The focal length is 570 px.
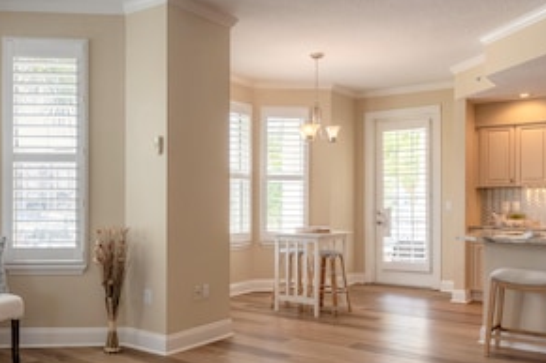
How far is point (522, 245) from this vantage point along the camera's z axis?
498 cm

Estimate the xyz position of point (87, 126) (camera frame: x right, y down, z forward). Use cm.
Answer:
(-154, -45, 456)

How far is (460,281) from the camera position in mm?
7112

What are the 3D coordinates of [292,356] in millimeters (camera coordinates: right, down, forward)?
(135, 1362, 4404)

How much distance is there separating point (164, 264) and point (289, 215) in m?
3.52

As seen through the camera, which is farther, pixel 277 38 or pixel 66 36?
pixel 277 38

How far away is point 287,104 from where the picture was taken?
7.79 metres

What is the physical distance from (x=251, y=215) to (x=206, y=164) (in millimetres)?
2809

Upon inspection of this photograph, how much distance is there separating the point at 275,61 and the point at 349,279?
3372 millimetres

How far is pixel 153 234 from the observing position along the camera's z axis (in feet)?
14.5

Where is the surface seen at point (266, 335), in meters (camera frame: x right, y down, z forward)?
(-0.08, 1.38, 5.05)

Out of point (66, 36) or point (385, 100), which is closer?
point (66, 36)

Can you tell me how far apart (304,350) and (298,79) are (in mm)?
4051

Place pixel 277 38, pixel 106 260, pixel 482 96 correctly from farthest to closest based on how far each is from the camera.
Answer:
1. pixel 482 96
2. pixel 277 38
3. pixel 106 260

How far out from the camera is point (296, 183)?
780cm

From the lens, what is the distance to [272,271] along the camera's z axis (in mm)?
7670

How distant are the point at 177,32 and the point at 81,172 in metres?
1.37

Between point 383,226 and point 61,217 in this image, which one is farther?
point 383,226

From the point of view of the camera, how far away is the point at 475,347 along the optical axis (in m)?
4.88

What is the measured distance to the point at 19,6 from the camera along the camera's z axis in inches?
176

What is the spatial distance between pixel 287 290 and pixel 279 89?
282 cm

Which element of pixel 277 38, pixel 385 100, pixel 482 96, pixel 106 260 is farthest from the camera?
pixel 385 100

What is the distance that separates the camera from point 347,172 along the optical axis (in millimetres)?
8342
